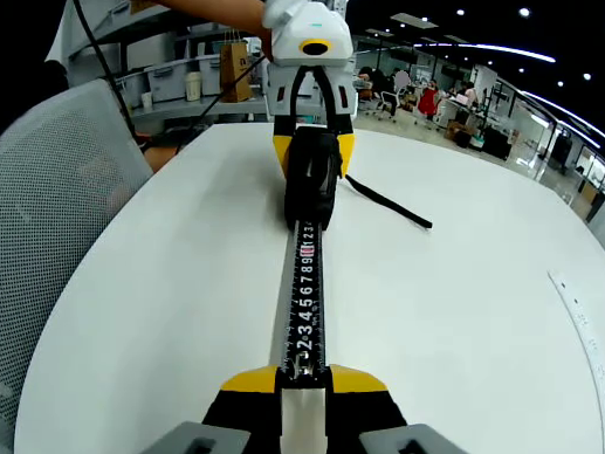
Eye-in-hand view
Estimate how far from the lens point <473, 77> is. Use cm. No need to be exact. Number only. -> 394
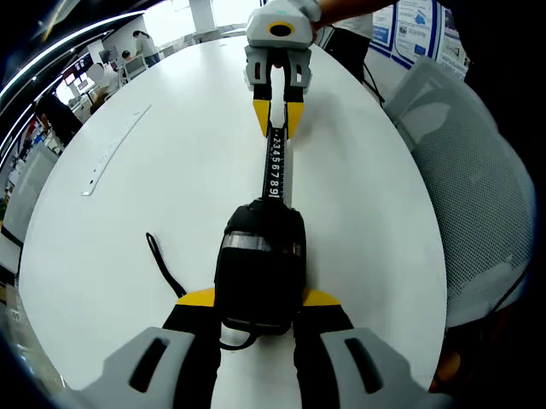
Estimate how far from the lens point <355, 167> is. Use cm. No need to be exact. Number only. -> 22
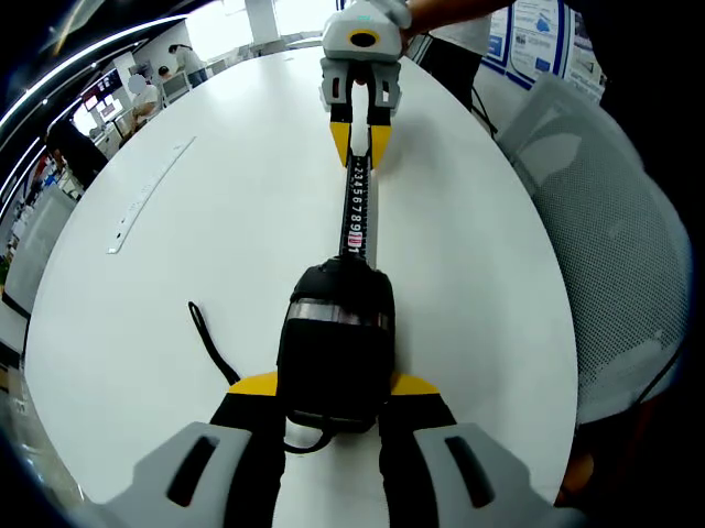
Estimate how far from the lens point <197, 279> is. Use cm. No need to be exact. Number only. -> 21
